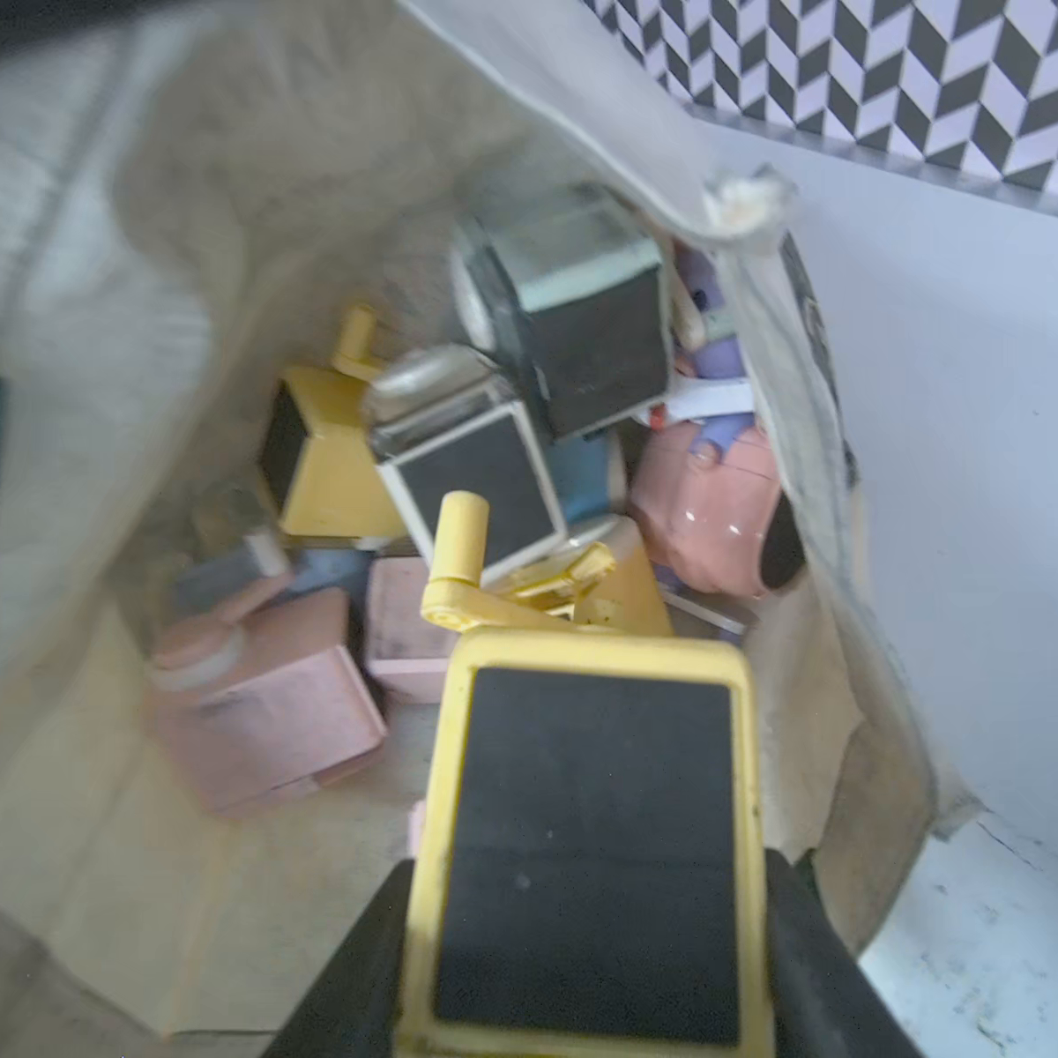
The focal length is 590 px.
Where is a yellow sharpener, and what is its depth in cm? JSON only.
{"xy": [589, 851], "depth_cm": 7.4}
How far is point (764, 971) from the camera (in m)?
0.069
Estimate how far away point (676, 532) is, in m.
0.235
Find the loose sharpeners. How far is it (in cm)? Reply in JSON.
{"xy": [270, 723], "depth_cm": 23.2}
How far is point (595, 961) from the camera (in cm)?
7.0
